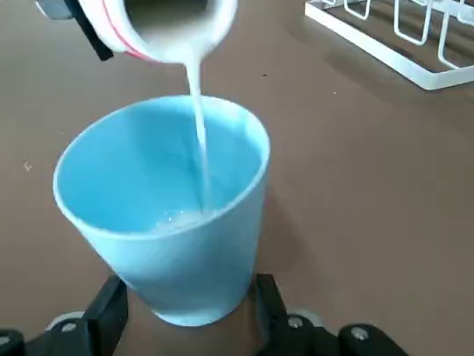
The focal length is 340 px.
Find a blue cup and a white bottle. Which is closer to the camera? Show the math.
Blue cup: at (128, 184), depth ≈ 15.5 cm
White bottle: at (185, 11), depth ≈ 12.2 cm
Compare the depths: 12.2 < 15.5
Closer to the camera: white bottle
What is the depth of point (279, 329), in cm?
10.2
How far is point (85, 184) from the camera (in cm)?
13.2
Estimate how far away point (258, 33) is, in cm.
40.8
